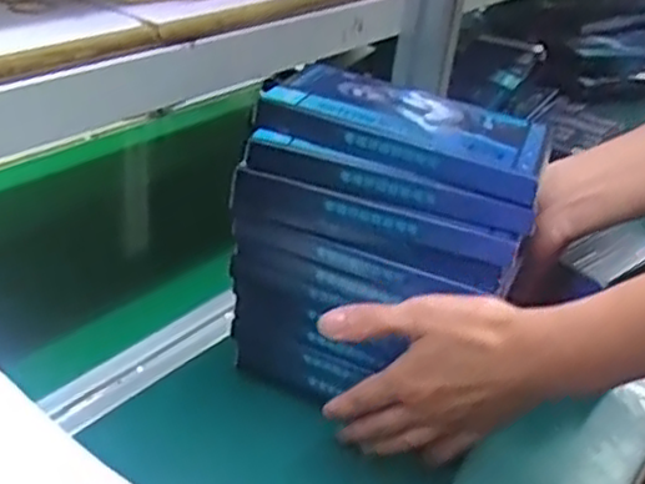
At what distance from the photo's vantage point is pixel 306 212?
488 mm

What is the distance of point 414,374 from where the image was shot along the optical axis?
46.8 cm

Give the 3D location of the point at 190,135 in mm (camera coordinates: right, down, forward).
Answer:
(-148, -120, 962)

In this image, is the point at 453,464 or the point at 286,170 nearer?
the point at 286,170

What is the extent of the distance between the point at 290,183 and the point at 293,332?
0.360ft

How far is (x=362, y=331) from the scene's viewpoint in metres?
0.47

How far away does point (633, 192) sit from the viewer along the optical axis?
22.33 inches

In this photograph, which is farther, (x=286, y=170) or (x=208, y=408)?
(x=208, y=408)

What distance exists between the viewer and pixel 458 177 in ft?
1.50

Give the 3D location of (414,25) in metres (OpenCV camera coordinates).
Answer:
(0.078, -0.183, 0.722)

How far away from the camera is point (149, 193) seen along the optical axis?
101.4cm

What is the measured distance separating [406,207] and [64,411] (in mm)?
265

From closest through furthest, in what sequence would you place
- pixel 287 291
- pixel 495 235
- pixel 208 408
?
pixel 495 235, pixel 287 291, pixel 208 408

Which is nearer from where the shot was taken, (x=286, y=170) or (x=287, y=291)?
(x=286, y=170)

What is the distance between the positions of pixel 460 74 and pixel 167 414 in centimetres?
55.5

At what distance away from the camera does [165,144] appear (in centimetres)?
97.5

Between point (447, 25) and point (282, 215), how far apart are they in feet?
0.97

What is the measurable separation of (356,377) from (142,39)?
0.24 metres

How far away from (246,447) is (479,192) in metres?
0.27

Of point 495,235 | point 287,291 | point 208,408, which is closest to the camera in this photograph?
point 495,235

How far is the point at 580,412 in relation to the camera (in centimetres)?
60.6

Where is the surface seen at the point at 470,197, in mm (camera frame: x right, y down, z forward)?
(79, -24, 454)

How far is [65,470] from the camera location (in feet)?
1.50
